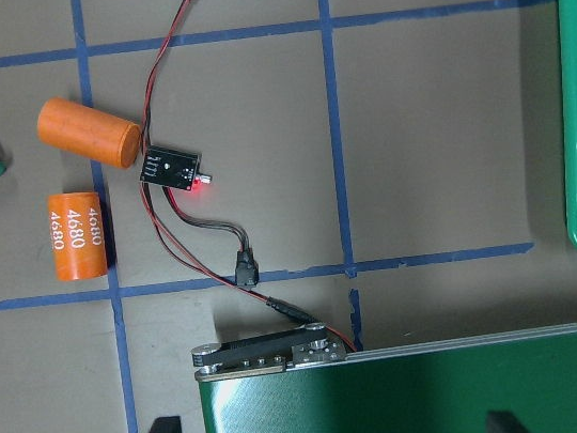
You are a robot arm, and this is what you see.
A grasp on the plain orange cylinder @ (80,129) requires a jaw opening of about 4 cm.
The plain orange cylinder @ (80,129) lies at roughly 44 cm from the camera.
